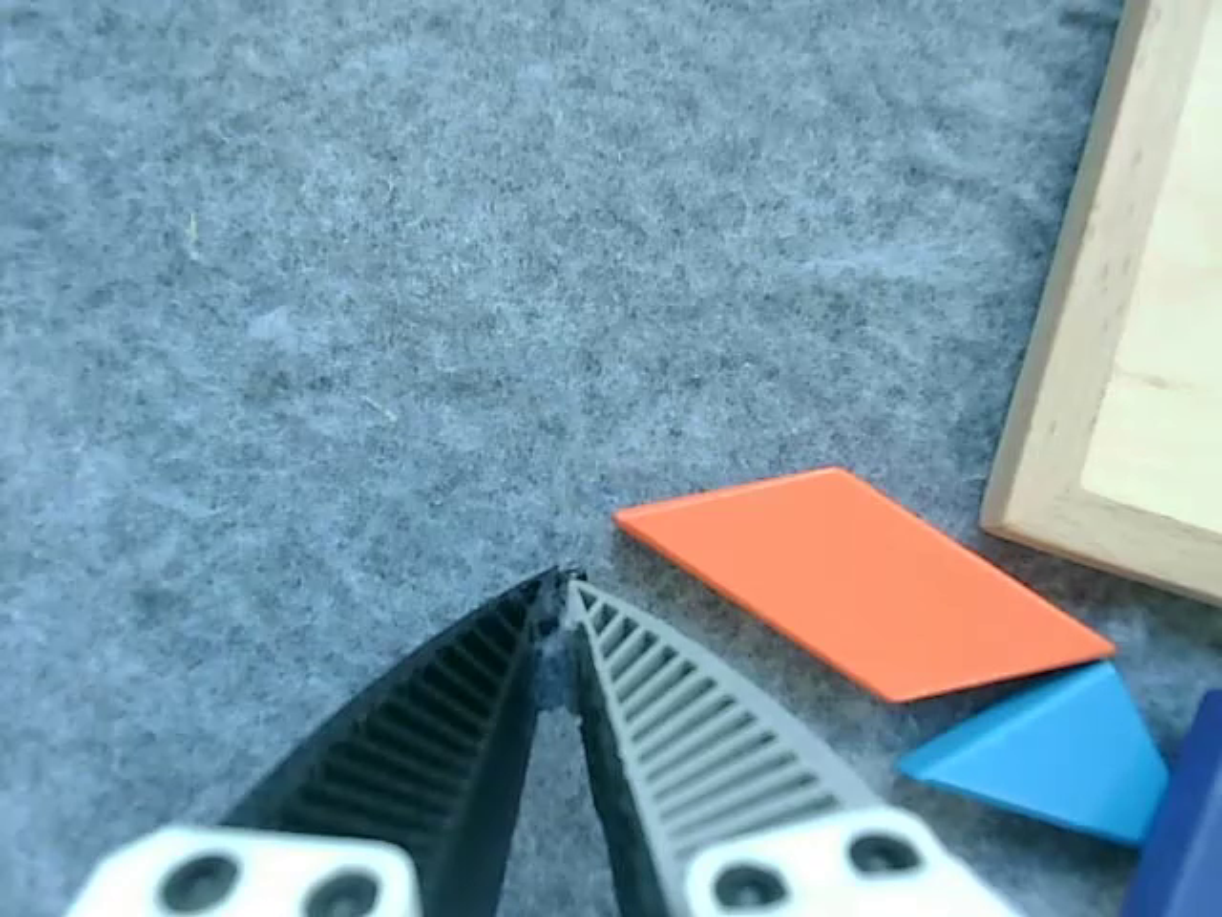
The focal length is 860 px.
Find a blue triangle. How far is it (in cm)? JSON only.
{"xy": [1062, 753], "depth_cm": 12.2}
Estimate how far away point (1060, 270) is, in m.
0.134
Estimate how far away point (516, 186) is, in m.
0.137
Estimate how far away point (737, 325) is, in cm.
13.6
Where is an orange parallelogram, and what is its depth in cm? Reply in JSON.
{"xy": [829, 562], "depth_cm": 12.4}
